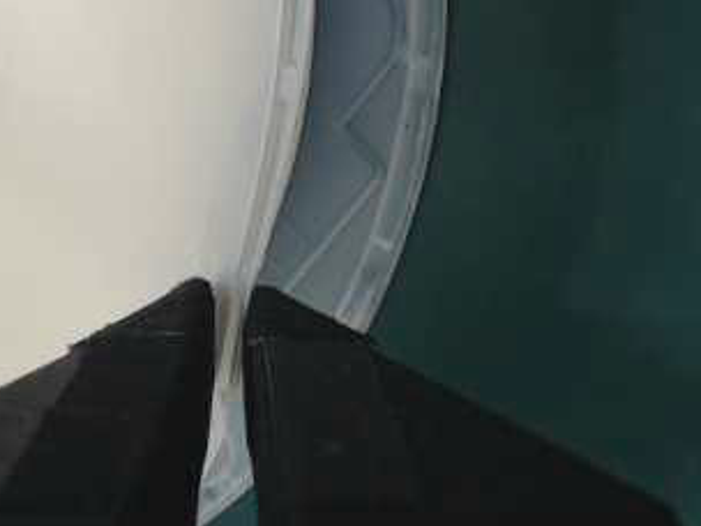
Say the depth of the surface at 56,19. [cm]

About 18.9 centimeters from the camera.

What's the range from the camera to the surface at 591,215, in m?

Close to 0.165 meters.

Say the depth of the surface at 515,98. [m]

Approximately 0.167 meters.

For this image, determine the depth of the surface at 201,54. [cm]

18.3 centimeters or so.

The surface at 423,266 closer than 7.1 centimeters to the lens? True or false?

false

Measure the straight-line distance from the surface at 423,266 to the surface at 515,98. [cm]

It's about 2.3 centimeters.

